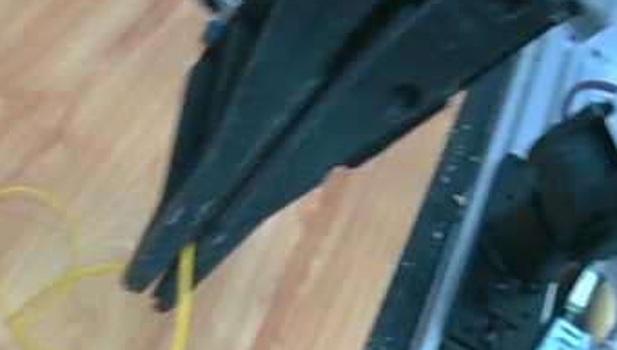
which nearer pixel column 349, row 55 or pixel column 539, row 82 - Pixel column 349, row 55
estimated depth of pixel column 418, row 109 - 7.6 inches
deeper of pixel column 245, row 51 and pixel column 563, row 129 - Pixel column 563, row 129
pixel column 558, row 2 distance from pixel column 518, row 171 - 19.9 inches
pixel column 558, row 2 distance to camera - 7.0 inches
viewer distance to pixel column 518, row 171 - 26.2 inches
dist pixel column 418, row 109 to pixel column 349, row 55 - 0.8 inches
